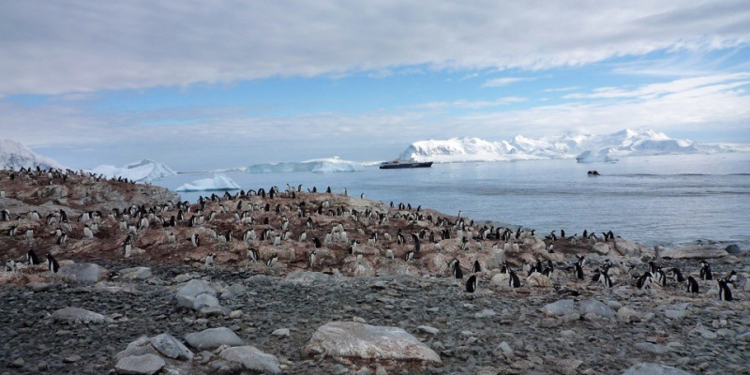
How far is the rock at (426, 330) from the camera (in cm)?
708.8
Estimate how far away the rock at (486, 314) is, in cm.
814.1
